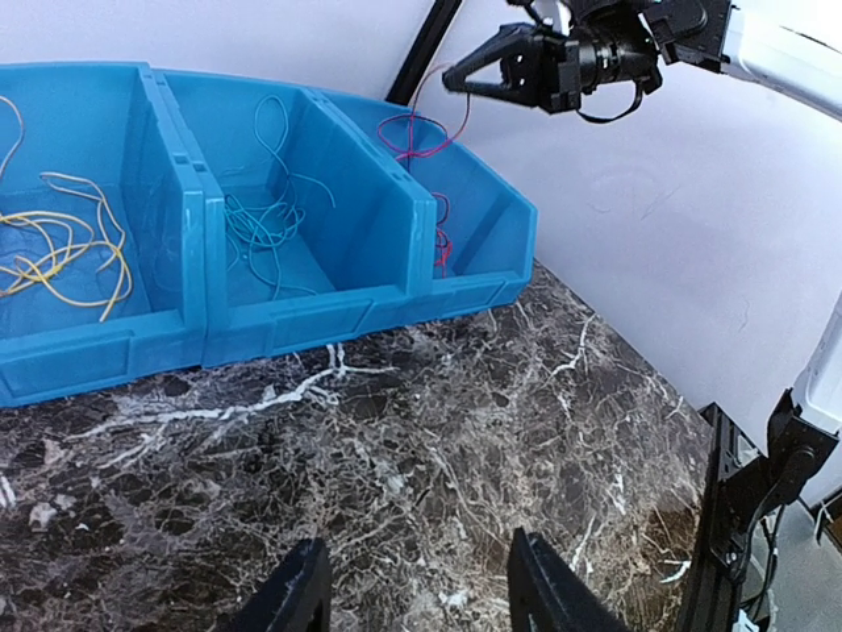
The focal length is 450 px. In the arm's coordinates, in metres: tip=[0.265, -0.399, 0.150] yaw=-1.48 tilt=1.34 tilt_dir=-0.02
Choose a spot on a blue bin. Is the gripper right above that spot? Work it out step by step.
Blue bin: pixel (355, 262)
Spot straight below the gripper: below the image
Gap right in the image ≈ -0.007 m
Gap up in the image ≈ 0.257 m
Image right, in the arm's axes = (cos(yaw), sin(yaw)) = (cos(-1.48), sin(-1.48)) = (0.091, -0.996)
Image up, in the arm's axes = (-sin(yaw), cos(yaw)) = (0.996, 0.091)
Move = gap right × image right + gap up × image up = -0.007 × (0.091, -0.996) + 0.257 × (0.996, 0.091) = (0.255, 0.030) m
New position = tip + move = (0.265, -0.399) + (0.255, 0.030) = (0.520, -0.369) m
Length of the move = √(0.255² + 0.030²) = 0.257 m
Lined up (within 0.02 m)? 0.257 ≥ 0.02, so no
